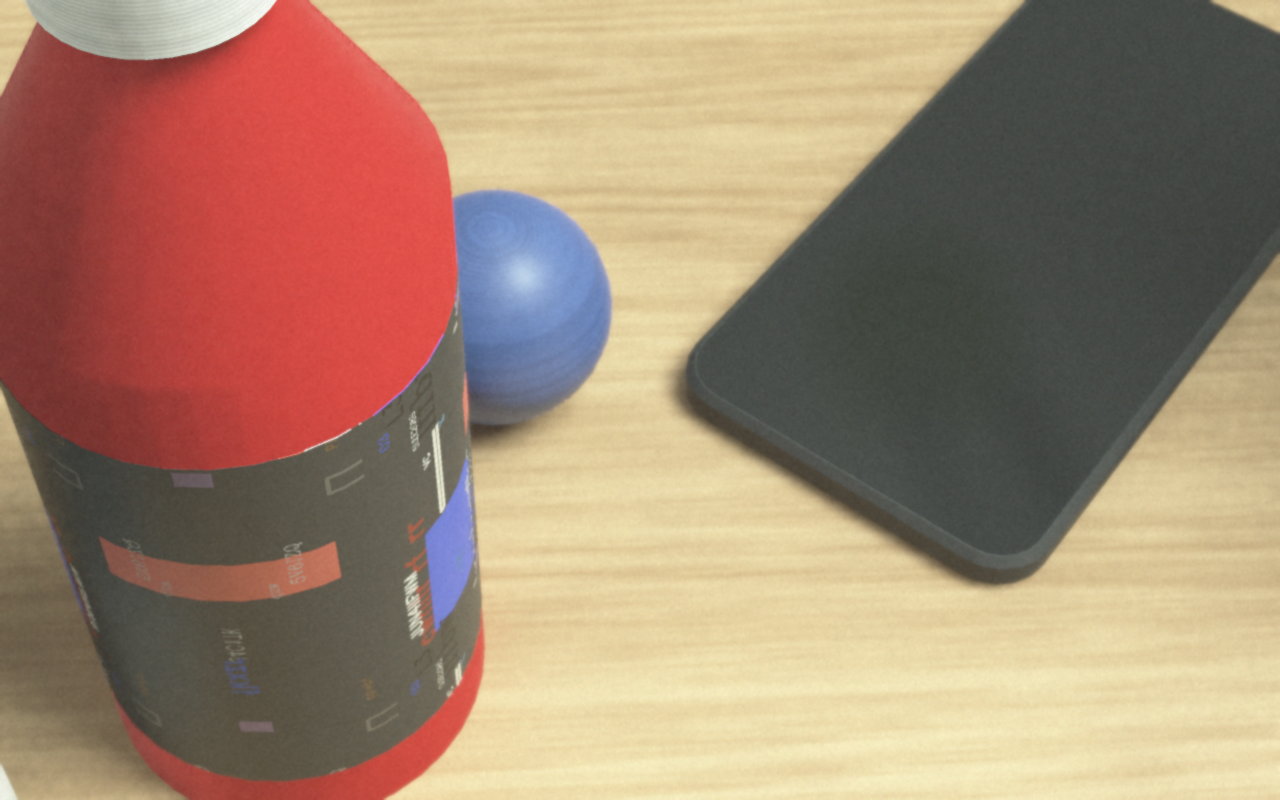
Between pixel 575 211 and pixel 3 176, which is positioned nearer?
pixel 3 176

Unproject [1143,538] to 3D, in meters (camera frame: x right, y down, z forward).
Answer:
(0.091, 0.025, 0.373)

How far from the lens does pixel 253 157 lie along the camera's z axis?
0.776ft

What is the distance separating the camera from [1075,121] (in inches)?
16.82

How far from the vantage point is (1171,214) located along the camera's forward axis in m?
0.412

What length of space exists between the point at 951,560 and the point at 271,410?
154mm

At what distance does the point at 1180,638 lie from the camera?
0.361 m

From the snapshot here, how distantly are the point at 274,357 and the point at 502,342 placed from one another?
0.367 feet

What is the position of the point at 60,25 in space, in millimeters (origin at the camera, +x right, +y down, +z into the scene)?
(-63, -41, 224)

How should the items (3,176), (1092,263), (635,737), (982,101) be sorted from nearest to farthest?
(3,176), (635,737), (1092,263), (982,101)

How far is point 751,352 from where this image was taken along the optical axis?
0.387 meters

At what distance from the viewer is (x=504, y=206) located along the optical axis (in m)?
0.363

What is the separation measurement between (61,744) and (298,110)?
0.149 metres

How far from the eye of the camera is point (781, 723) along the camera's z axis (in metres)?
0.349

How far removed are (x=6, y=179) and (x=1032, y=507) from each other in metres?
0.195

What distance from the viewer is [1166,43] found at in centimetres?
44.2

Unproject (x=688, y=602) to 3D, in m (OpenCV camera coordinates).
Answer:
(0.009, 0.036, 0.363)

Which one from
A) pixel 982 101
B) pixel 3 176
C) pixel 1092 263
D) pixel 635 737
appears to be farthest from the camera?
pixel 982 101

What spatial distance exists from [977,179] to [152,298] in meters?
0.219

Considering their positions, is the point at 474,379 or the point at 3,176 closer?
the point at 3,176

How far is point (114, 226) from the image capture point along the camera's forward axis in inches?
9.33

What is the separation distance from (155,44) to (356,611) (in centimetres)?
9.8

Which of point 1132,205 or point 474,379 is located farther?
point 1132,205
